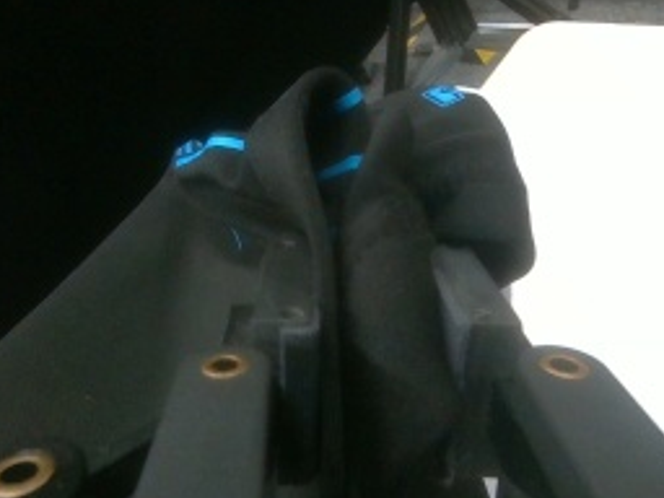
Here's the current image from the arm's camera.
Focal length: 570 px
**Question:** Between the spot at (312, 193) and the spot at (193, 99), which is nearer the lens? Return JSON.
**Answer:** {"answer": "spot at (312, 193)"}

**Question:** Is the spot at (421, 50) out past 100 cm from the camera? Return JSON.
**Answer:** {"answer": true}

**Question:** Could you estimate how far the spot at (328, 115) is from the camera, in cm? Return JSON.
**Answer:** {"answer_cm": 12.1}

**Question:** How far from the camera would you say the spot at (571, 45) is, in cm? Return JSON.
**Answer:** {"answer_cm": 43.6}

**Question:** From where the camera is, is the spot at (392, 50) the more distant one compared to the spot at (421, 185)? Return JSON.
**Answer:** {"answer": true}

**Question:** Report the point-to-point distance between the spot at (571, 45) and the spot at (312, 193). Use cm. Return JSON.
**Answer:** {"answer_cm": 41.9}

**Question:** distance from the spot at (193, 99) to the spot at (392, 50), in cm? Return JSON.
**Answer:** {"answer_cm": 55.6}

